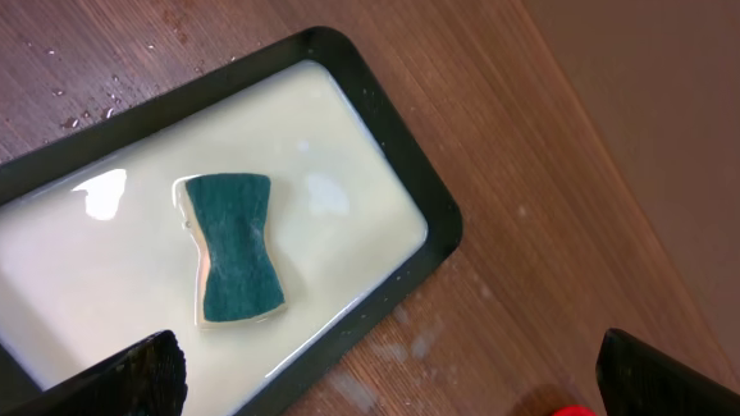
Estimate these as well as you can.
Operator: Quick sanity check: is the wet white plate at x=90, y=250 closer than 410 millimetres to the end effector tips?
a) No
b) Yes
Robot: b)
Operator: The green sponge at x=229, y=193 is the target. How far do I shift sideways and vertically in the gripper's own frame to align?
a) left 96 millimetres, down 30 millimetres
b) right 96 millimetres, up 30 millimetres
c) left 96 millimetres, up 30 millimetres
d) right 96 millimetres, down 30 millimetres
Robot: a)
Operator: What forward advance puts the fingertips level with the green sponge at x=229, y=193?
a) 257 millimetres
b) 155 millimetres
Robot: b)
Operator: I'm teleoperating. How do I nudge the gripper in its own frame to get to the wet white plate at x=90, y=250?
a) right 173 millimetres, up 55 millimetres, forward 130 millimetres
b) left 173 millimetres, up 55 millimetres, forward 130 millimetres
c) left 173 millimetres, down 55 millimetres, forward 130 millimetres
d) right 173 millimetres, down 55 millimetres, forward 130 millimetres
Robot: c)
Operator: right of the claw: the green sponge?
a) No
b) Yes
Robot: a)
